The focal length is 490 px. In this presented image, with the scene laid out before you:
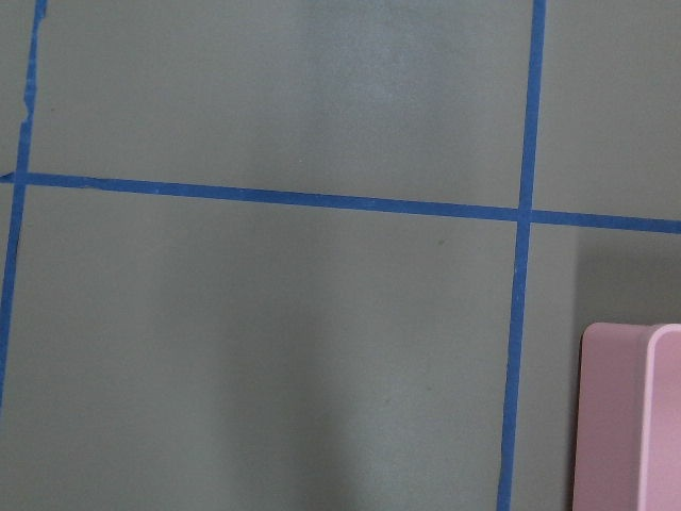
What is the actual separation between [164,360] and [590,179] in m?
0.361

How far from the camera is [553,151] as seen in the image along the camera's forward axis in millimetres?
383

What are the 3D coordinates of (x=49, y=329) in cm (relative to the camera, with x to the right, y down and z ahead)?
(-23.3, 6.0, 39.1)

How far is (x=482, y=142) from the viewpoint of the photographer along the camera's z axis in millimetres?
385

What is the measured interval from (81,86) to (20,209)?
0.361 feet

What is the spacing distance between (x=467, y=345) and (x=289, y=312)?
140 millimetres

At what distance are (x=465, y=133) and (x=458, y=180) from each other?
0.037 metres

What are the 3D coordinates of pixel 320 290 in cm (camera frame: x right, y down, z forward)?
(-1.6, 2.8, 38.5)

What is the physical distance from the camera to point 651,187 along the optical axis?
0.380 metres

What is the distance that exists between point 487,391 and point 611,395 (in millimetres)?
88

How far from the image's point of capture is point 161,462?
38.5 centimetres

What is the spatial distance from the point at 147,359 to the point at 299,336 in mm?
122

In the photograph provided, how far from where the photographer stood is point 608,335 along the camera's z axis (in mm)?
331

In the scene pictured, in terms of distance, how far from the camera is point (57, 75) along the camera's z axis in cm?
39.8

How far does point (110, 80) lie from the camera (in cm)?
39.6

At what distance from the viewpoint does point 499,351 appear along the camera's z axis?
37.9cm

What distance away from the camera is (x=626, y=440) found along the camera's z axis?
0.962 ft

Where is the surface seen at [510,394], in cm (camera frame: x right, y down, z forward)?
(12.9, 10.8, 37.8)
